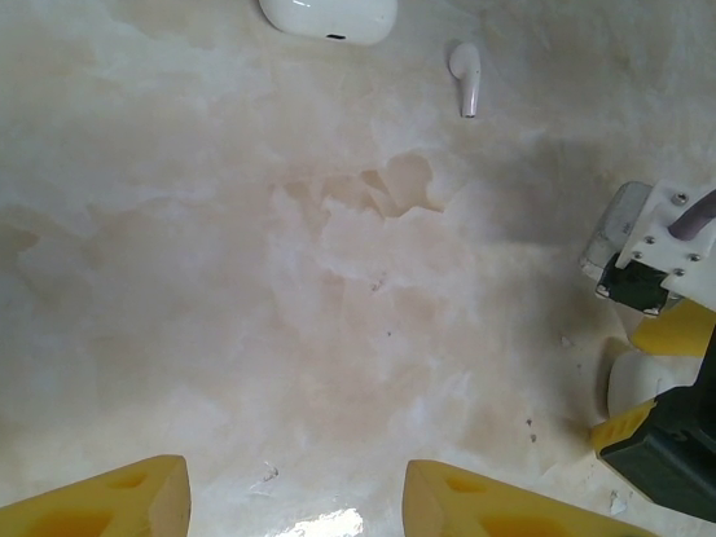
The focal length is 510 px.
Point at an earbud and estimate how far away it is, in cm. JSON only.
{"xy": [464, 64], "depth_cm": 23.6}
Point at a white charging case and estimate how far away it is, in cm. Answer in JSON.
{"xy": [337, 12], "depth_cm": 18.3}
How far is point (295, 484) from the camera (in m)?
0.180
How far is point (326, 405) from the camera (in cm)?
19.0
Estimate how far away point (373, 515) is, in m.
0.196
